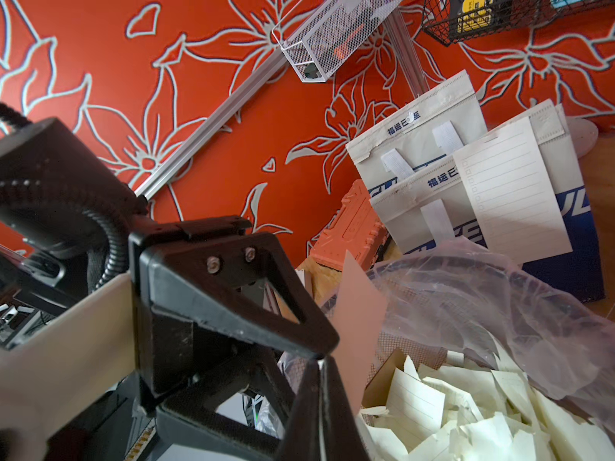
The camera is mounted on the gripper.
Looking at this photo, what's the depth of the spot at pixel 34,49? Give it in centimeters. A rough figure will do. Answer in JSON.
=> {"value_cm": 49}
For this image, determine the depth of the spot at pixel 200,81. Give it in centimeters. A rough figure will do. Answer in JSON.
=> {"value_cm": 59}
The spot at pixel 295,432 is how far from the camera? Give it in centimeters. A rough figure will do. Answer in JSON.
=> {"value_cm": 6}
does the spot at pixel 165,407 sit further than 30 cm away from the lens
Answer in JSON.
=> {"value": false}
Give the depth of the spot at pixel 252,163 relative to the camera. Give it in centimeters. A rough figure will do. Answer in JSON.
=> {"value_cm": 69}
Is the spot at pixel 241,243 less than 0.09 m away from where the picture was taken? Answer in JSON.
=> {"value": false}
